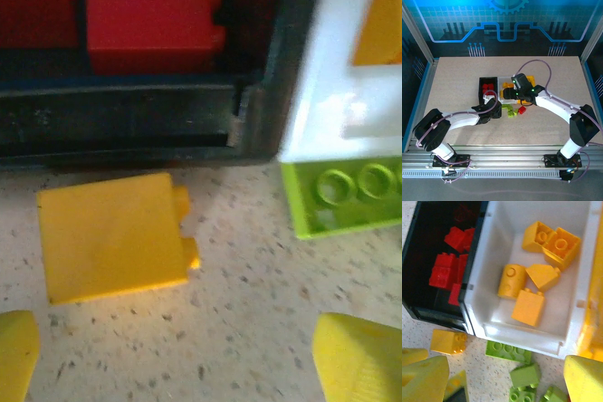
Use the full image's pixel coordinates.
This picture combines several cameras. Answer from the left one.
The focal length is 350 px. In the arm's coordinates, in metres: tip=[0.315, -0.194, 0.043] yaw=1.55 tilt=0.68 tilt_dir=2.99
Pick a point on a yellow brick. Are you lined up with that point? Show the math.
Yellow brick: at (113, 237)
Going straight down, the gripper lands at: (164, 316)
Error right in the image ≈ -0.017 m
Error up in the image ≈ 0.025 m
Image right, in the arm's axes = (cos(yaw), sin(yaw)) = (cos(1.55), sin(1.55)) = (0.021, 1.000)
Image up, in the arm's axes = (-sin(yaw), cos(yaw)) = (-1.000, 0.021)
Move = error right · image right + error up · image up = -0.017 · (0.021, 1.000) + 0.025 · (-1.000, 0.021) = (-0.025, -0.016) m
Target = tip + move = (0.315, -0.194) + (-0.025, -0.016) = (0.290, -0.210) m
Length of the move = √((-0.025)² + (-0.016)²) = 0.030 m
Lined up (within 0.02 m)? 0.030 ≥ 0.02, so no
